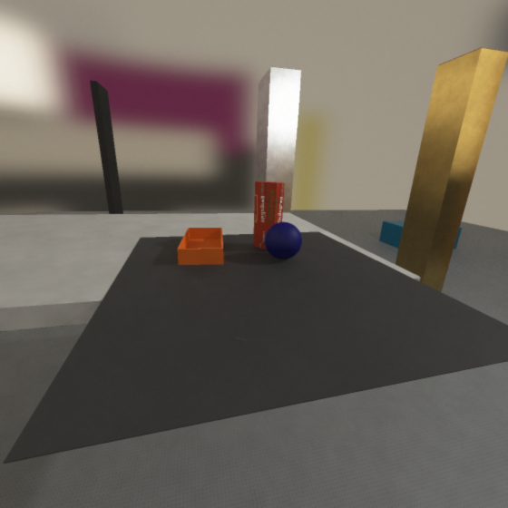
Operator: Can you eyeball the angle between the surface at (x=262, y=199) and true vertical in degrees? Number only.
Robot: 0
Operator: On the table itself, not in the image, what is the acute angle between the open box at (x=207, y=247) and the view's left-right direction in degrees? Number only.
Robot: 83
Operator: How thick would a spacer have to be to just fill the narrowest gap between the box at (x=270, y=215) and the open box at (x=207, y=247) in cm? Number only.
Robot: 5.4
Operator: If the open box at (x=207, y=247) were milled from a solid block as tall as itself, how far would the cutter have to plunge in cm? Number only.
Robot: 2.1
